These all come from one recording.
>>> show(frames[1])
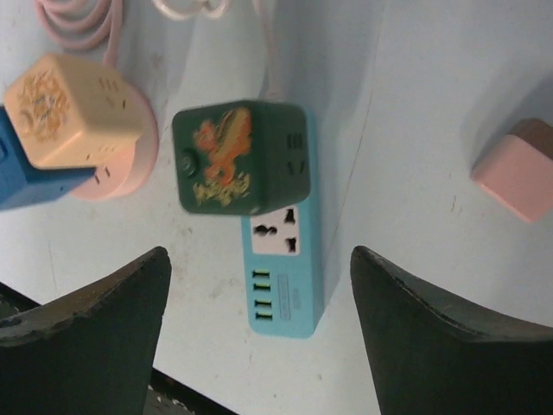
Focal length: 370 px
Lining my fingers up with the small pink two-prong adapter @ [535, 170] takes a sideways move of 14.6 centimeters to the right.
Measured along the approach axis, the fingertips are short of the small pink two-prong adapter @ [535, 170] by 5.8 centimeters.
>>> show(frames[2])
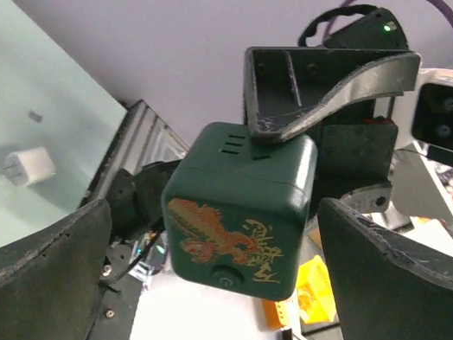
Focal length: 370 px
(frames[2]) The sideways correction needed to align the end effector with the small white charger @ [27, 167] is 23.2 centimeters to the left.
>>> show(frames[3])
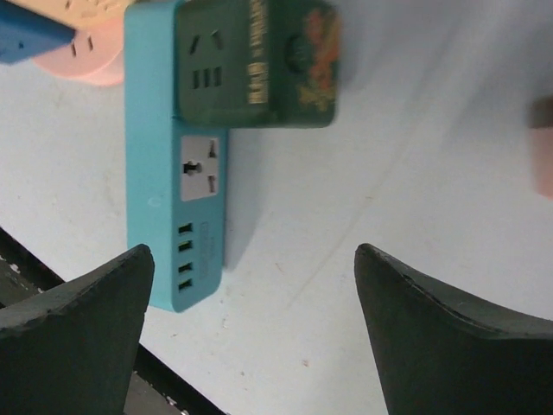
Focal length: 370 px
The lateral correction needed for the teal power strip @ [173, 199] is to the left.
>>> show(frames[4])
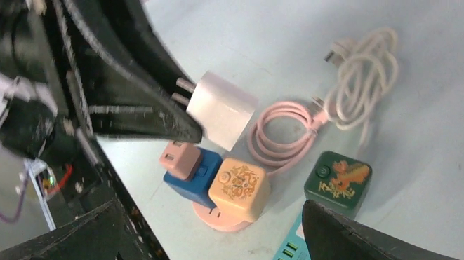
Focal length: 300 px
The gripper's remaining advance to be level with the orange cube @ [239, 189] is 12.1 centimeters.
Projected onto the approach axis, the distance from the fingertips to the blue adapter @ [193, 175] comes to 14.6 centimeters.
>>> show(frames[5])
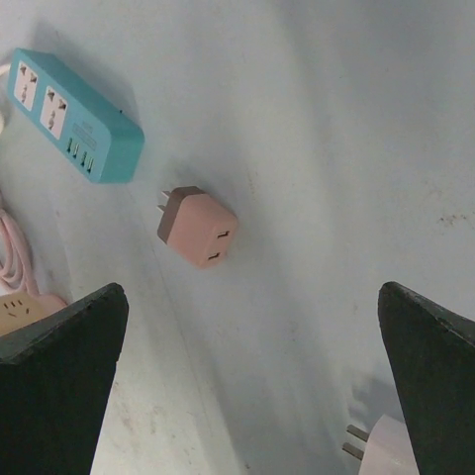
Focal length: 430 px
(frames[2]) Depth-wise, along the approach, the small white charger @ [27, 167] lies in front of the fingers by 20.0 centimeters.
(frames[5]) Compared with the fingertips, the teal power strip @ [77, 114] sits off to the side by 13.6 centimeters to the left.
